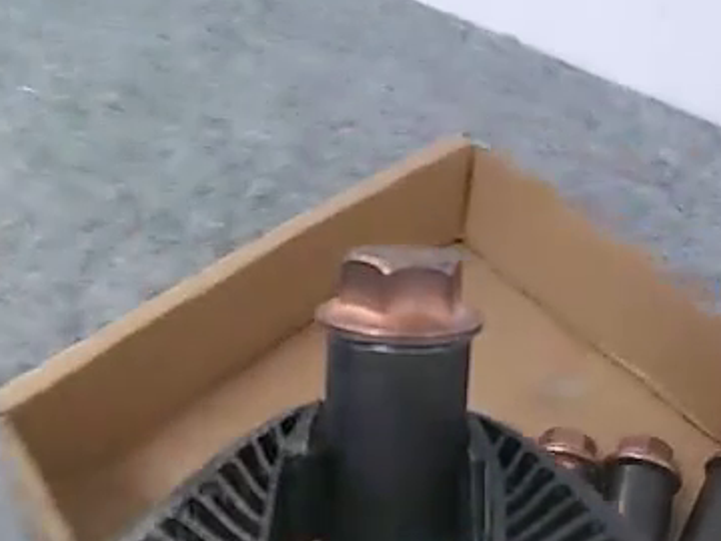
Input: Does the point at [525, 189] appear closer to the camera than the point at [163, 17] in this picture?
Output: Yes
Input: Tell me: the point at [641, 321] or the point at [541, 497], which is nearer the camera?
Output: The point at [541, 497]
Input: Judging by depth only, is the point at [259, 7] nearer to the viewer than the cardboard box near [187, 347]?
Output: No
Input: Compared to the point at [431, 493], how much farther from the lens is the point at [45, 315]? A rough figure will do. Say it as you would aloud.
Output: Fifteen centimetres
